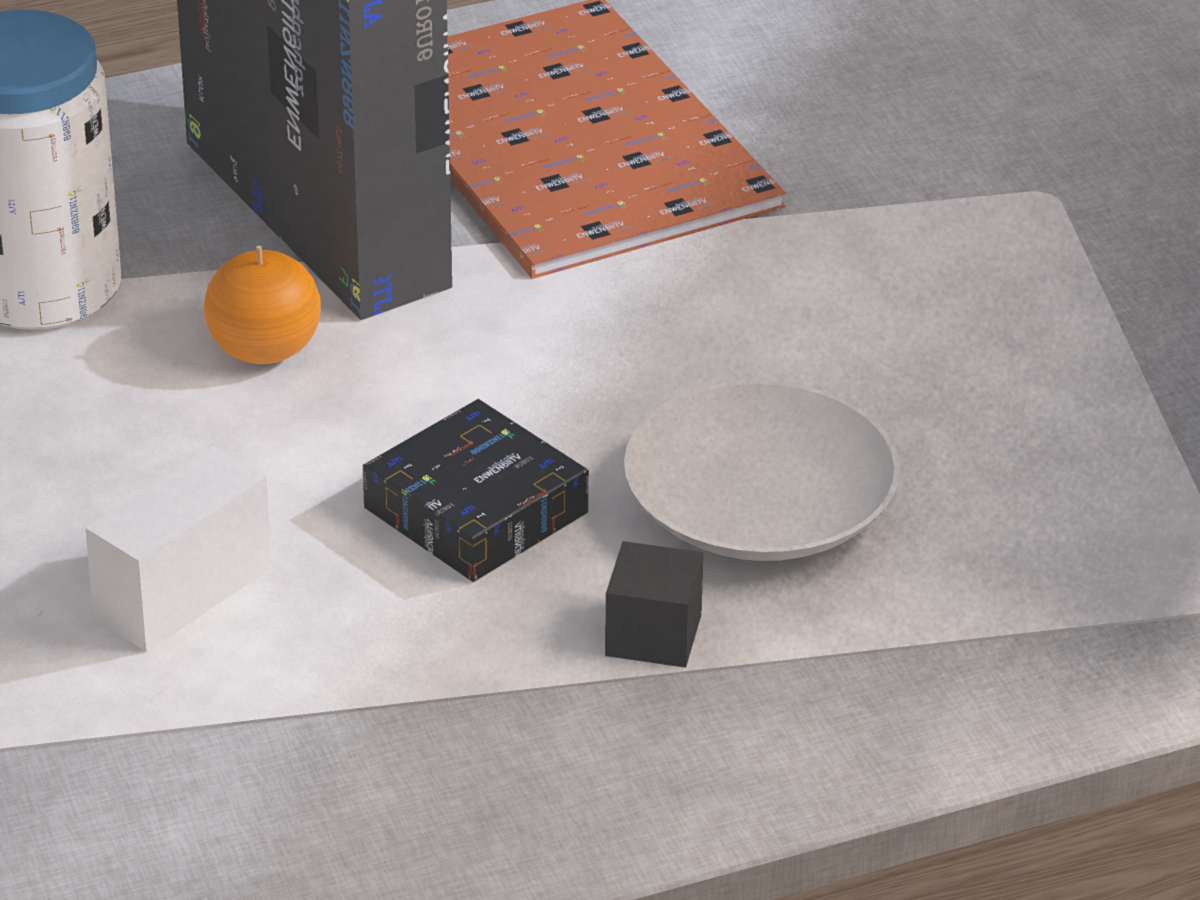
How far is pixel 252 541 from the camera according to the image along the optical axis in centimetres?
188.4

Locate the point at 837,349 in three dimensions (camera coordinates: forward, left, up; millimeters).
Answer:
(2048, -123, 52)

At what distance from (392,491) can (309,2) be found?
25.9 centimetres

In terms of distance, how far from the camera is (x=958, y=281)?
2096mm

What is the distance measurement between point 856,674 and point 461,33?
0.577 meters

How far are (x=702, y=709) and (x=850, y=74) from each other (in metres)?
0.552

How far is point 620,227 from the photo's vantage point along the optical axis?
2.116 metres

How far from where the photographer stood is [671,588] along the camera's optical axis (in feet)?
6.021

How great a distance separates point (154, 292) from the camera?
6.833ft

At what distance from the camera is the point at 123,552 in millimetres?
1827

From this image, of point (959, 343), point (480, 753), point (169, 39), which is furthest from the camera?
point (169, 39)

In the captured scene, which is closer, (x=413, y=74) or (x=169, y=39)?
(x=413, y=74)

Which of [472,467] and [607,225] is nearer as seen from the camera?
[472,467]

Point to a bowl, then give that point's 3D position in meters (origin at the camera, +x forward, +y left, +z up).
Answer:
(762,469), at (1.962, -0.081, -0.010)

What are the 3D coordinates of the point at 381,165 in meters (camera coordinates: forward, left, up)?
(2.013, 0.112, 0.145)

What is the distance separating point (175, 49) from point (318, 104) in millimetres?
1643

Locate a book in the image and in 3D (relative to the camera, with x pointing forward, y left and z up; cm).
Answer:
[588,141], at (218.1, 0.6, 17.1)

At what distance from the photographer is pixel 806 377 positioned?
2.028 m

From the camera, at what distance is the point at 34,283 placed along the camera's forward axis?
6.661 feet
